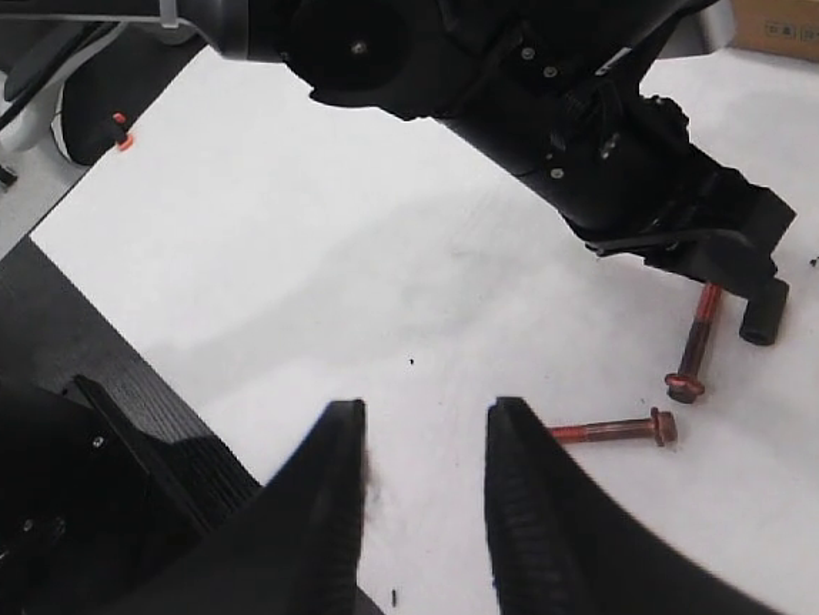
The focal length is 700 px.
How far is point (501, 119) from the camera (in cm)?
28.6
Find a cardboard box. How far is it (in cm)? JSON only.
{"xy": [791, 24], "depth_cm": 42.4}
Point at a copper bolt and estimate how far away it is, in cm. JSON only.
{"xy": [658, 428], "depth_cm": 36.2}
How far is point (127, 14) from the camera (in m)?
0.25
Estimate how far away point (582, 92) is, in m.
0.28
